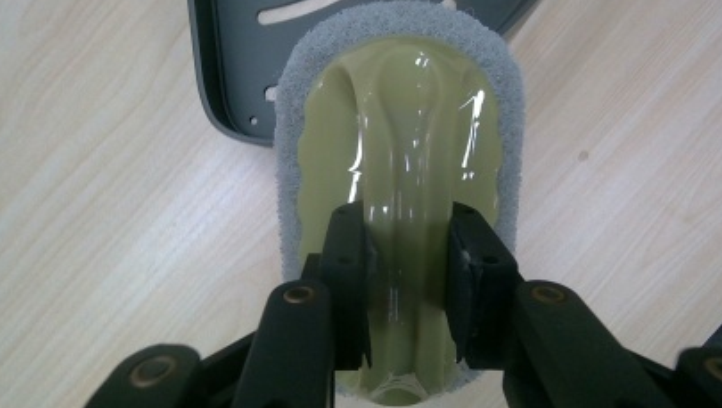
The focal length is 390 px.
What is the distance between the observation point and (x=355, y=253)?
0.078m

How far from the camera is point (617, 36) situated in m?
0.228

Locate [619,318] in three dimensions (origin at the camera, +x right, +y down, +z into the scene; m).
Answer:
(0.169, 0.074, 0.248)

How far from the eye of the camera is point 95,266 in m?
0.215

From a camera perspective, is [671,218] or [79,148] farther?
[671,218]

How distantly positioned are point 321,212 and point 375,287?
2.9 cm

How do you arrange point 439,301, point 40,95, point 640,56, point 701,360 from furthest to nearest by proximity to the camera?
1. point 640,56
2. point 40,95
3. point 439,301
4. point 701,360

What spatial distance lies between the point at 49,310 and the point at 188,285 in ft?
0.251

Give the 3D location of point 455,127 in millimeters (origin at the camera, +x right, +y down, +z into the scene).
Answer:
(24, -20, 99)

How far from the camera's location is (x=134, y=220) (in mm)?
214

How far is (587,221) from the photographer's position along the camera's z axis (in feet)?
0.782

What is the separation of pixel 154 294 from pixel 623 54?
309mm

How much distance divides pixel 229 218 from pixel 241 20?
0.107 meters

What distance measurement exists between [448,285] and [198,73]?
0.472 feet

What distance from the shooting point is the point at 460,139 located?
104 mm

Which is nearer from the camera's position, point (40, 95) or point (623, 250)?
point (40, 95)

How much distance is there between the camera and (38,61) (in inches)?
8.00

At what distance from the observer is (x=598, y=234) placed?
0.787ft

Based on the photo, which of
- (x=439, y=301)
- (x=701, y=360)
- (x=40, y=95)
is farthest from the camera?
(x=40, y=95)

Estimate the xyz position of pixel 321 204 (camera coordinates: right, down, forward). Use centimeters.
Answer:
(-1.1, 0.0, 11.0)

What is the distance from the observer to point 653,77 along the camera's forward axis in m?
0.232

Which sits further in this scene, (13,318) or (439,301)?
(13,318)

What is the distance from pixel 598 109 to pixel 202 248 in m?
0.247
